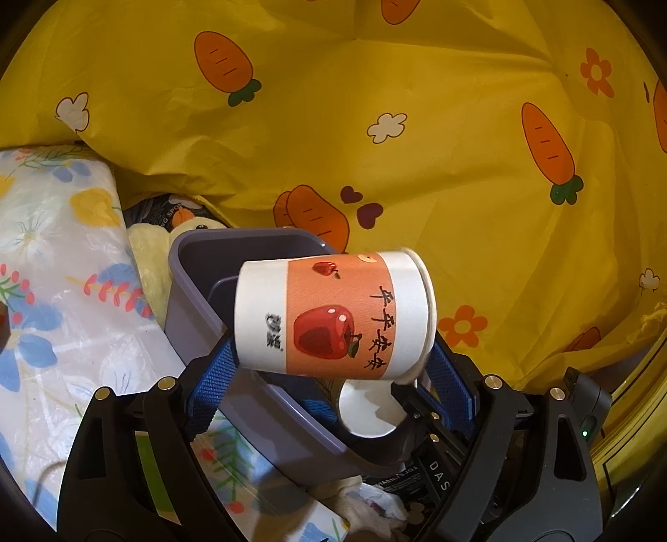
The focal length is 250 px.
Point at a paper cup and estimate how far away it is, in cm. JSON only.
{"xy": [353, 317], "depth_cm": 9.6}
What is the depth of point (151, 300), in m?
0.260
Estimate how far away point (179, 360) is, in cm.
17.2
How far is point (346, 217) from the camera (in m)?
0.446
